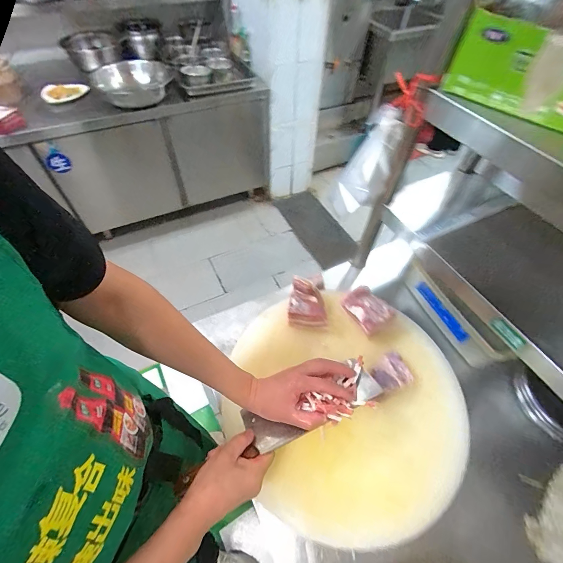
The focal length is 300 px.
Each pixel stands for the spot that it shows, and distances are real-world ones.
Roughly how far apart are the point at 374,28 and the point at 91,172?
6.335 feet

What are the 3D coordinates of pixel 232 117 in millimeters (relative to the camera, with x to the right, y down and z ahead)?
(-268, -904, 1668)

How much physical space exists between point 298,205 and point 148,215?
1.03 metres

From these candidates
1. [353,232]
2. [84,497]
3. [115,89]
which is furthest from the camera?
[353,232]

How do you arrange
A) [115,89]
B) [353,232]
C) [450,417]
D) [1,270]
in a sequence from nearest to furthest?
[1,270]
[450,417]
[115,89]
[353,232]

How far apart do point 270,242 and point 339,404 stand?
1.64 m

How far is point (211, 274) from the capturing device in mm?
1875

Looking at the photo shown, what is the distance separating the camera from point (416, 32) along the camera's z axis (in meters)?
1.56

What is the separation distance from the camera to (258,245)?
79.60 inches

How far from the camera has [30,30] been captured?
1.43 m

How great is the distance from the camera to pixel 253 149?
6.204ft

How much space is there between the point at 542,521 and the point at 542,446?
15.9 centimetres

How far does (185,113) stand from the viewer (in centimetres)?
148.7

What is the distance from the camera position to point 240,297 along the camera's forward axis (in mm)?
1765

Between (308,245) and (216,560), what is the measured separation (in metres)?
1.58

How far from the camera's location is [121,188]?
6.515ft

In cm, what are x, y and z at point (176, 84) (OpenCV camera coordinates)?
(-49.7, -93.7, 143.6)

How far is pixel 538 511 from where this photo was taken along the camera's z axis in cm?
54.2

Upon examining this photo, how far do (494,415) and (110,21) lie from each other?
7.465ft

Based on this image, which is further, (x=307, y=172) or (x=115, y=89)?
(x=307, y=172)

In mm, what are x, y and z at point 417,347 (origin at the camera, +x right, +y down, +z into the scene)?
(273, 131, 606)

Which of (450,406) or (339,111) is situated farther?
(339,111)

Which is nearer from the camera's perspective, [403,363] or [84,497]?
[84,497]
